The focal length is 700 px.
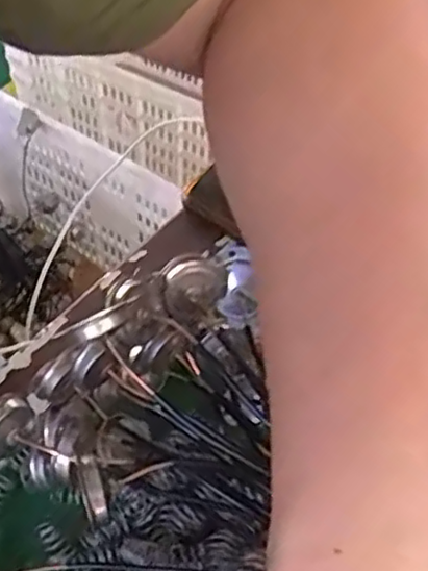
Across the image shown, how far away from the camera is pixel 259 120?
0.246 m

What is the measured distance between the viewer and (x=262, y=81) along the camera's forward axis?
9.62 inches

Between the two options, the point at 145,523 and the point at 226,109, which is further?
the point at 145,523

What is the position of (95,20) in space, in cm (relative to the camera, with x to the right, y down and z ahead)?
(-3.9, -8.5, 23.2)

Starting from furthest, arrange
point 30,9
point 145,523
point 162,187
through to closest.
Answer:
point 162,187
point 145,523
point 30,9

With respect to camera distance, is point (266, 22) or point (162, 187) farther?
point (162, 187)

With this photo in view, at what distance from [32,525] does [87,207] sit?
81.9 centimetres

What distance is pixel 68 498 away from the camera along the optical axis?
0.298m

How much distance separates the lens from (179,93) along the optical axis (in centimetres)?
100.2

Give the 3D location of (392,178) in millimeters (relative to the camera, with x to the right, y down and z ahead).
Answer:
(53, -31, 220)

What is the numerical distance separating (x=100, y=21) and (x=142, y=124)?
861mm

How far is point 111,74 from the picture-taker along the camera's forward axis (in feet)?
3.487

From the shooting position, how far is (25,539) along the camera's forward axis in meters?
0.291

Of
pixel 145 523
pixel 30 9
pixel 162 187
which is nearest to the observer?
pixel 30 9

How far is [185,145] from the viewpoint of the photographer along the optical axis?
1.071 m

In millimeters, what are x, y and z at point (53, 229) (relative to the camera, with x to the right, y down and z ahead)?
(-267, -91, 1159)

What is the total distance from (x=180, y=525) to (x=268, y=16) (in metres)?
0.197

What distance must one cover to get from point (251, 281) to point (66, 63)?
0.911 meters

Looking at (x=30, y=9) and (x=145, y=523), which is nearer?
(x=30, y=9)

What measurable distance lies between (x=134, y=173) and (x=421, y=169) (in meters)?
0.775

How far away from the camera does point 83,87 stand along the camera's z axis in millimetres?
1104

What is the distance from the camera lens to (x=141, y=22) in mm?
229

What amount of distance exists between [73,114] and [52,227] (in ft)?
0.607
